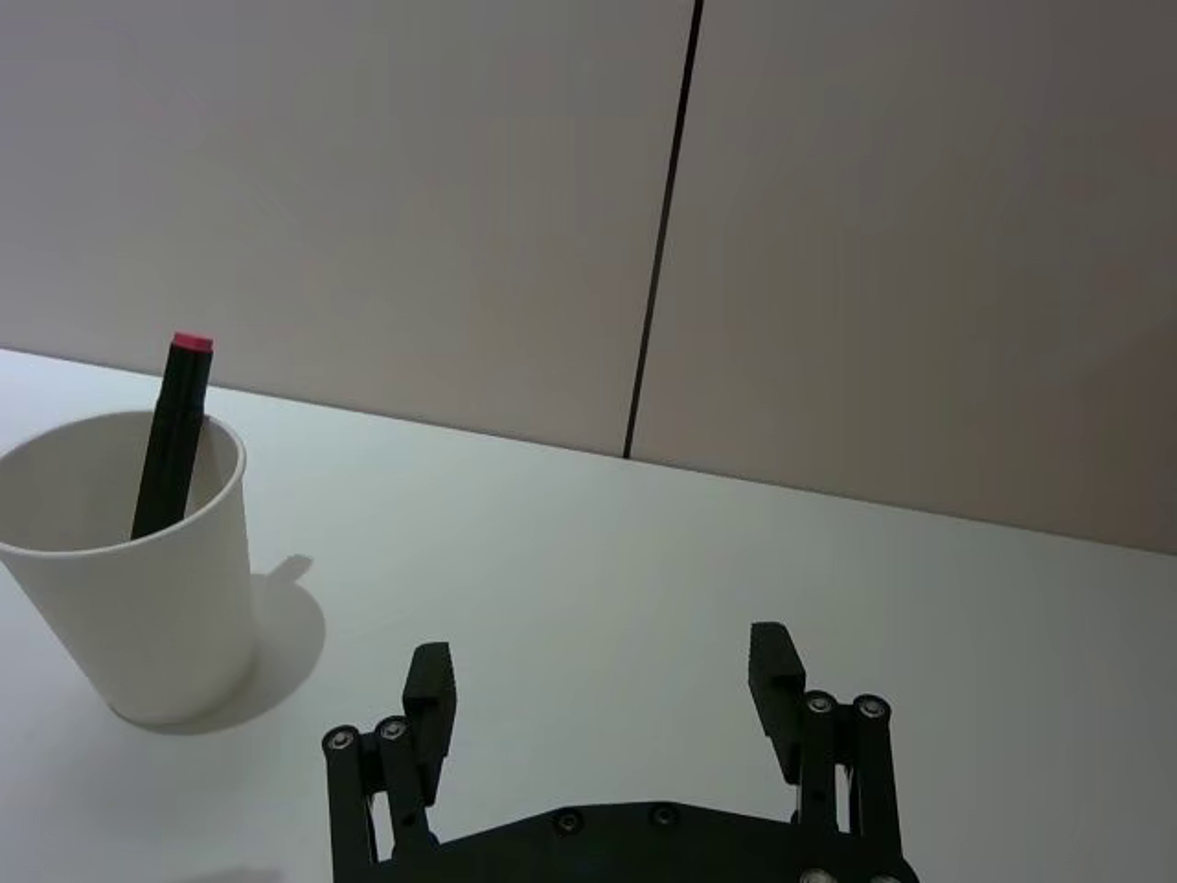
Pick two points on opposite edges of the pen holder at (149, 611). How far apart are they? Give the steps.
Real span ≈ 12.9 cm
Opposite edges: (118, 414), (133, 719)
Apparent span = √((133 − 118)² + (719 − 414)²) = 305 px
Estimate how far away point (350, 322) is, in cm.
46.6
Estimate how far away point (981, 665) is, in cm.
38.7
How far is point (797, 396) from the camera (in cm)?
44.4
